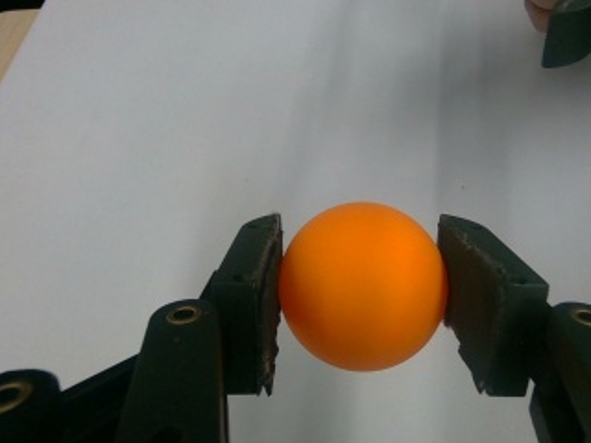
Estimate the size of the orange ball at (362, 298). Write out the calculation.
True size ≈ 3.2 cm
Endpoints: (362, 203), (362, 370)
Size in pixels = 370 - 203 = 167 px
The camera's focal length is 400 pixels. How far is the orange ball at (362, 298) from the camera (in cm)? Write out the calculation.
Distance = focal length * true size / size in pixels = 400 * 3.2 / 167 = 7.7 cm
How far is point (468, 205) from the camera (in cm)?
23.0
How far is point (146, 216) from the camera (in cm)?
26.3
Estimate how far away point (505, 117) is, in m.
0.249
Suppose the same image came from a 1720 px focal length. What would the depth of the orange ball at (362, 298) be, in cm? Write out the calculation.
Distance = focal length * true size / size in pixels = 1720 * 3.2 / 167 = 33.0 cm
